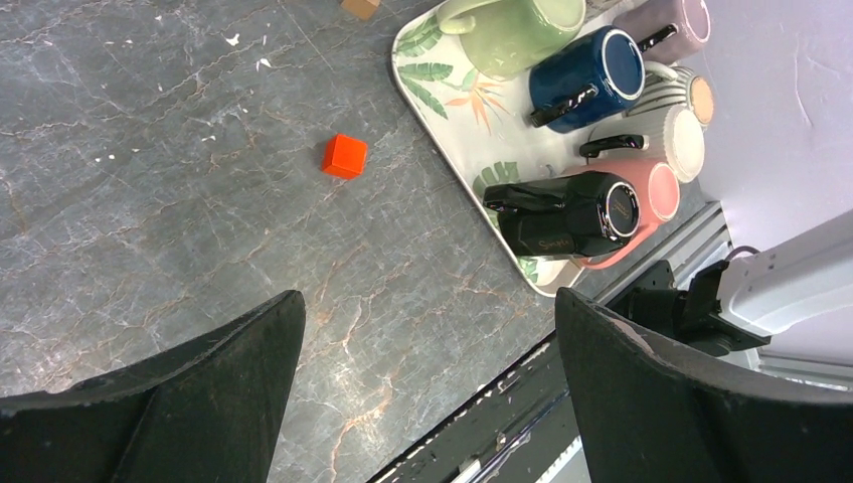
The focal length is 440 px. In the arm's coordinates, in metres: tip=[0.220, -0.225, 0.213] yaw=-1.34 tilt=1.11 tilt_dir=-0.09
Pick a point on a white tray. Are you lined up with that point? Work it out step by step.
White tray: pixel (472, 108)
Going straight down, the gripper lands at: (280, 299)
Gap right in the image: about 0.173 m
Gap up in the image: about 0.186 m
Image right, in the arm's axes = (cos(yaw), sin(yaw)) = (cos(-1.34), sin(-1.34)) = (0.229, -0.973)
Image up, in the arm's axes = (-sin(yaw), cos(yaw)) = (0.973, 0.229)
Move = gap right * image right + gap up * image up = 0.173 * (0.229, -0.973) + 0.186 * (0.973, 0.229) = (0.221, -0.126) m
Target = tip + move = (0.220, -0.225) + (0.221, -0.126) = (0.441, -0.351) m
Length of the move = sqrt(0.221^2 + (-0.126)^2) = 0.254 m
Lined up (within 0.02 m)? 0.254 >= 0.02, so no
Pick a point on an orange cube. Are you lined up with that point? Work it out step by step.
Orange cube: pixel (345, 158)
Going straight down, the gripper lands at: (280, 299)
Gap right in the image: about 0.037 m
Gap up in the image: about 0.106 m
Image right, in the arm's axes = (cos(yaw), sin(yaw)) = (cos(-1.34), sin(-1.34)) = (0.229, -0.973)
Image up, in the arm's axes = (-sin(yaw), cos(yaw)) = (0.973, 0.229)
Move = gap right * image right + gap up * image up = 0.037 * (0.229, -0.973) + 0.106 * (0.973, 0.229) = (0.112, -0.012) m
Target = tip + move = (0.220, -0.225) + (0.112, -0.012) = (0.332, -0.237) m
Length of the move = sqrt(0.112^2 + (-0.012)^2) = 0.113 m
Lined up (within 0.02 m)? 0.113 >= 0.02, so no
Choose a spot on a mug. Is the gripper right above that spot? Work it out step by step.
Mug: pixel (587, 83)
Going straight down, the gripper lands at: (280, 299)
Gap right in the image: about 0.259 m
Gap up in the image: about 0.205 m
Image right, in the arm's axes = (cos(yaw), sin(yaw)) = (cos(-1.34), sin(-1.34)) = (0.229, -0.973)
Image up, in the arm's axes = (-sin(yaw), cos(yaw)) = (0.973, 0.229)
Move = gap right * image right + gap up * image up = 0.259 * (0.229, -0.973) + 0.205 * (0.973, 0.229) = (0.259, -0.205) m
Target = tip + move = (0.220, -0.225) + (0.259, -0.205) = (0.479, -0.430) m
Length of the move = sqrt(0.259^2 + (-0.205)^2) = 0.330 m
Lined up (within 0.02 m)? 0.330 >= 0.02, so no
